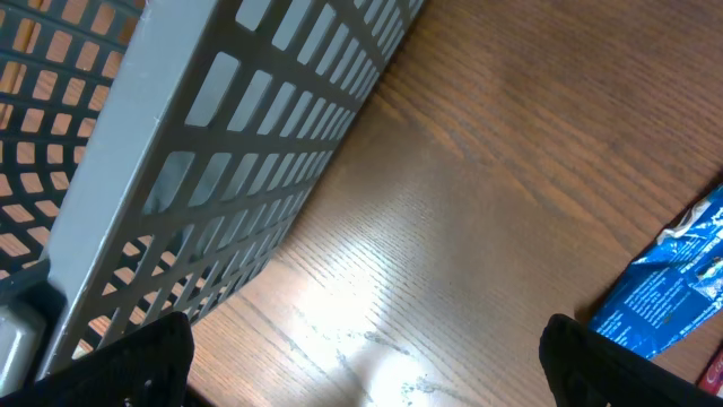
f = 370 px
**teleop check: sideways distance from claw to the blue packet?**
Maybe 9.0 inches to the right.

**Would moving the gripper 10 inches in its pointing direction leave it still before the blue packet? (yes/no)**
No

